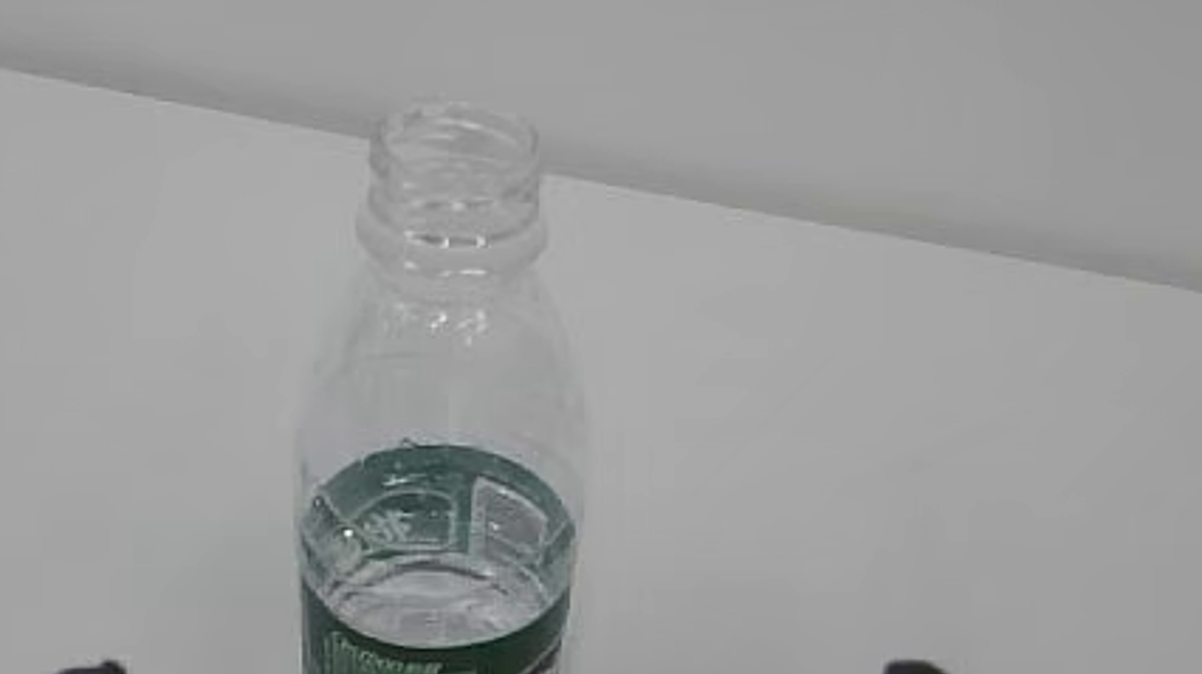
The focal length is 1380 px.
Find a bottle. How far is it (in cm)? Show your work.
Location: (441, 430)
Edge pixels: (301, 481), (583, 489)
Size in pixels = sqrt((583 - 301)^2 + (489 - 481)^2) = 282 px
Real size: about 5.7 cm
Distance = focal length * real size / size in pixels = 1380 * 5.7 / 282 = 27.9 cm
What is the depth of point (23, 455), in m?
0.420
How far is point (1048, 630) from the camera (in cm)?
39.6
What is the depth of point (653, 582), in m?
0.400
